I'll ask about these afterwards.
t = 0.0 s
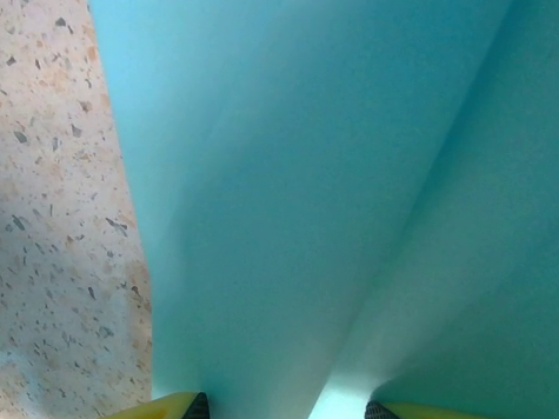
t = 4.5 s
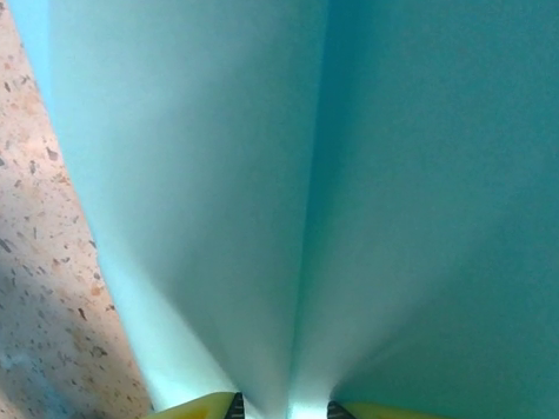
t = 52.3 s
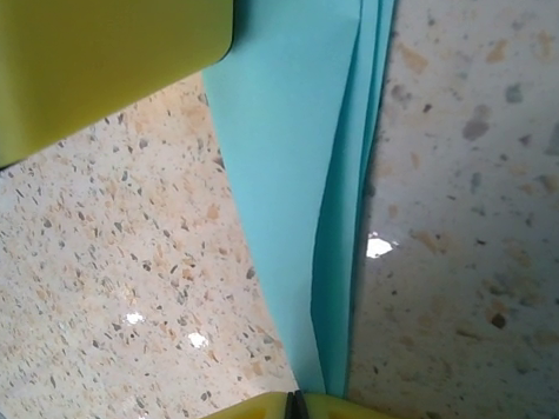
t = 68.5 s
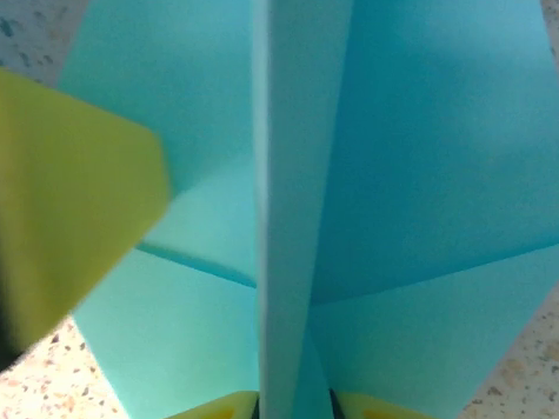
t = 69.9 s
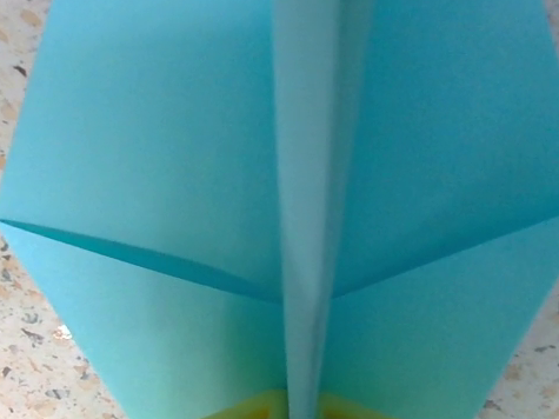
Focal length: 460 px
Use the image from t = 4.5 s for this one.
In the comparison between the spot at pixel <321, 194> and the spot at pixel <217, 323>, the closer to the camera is the spot at pixel <321, 194>.
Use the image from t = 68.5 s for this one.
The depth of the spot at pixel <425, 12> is 0.08 metres.
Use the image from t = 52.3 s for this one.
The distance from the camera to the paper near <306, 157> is 0.07 metres.
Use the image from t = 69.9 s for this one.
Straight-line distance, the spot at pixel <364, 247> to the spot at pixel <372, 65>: 0.03 metres.
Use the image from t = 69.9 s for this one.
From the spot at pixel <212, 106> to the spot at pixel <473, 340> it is 0.06 metres.
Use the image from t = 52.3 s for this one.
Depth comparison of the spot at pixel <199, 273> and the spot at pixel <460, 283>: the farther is the spot at pixel <199, 273>.
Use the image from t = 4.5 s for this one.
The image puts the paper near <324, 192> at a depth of 0.07 metres.
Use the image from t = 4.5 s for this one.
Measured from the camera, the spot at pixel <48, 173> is 0.10 metres away.
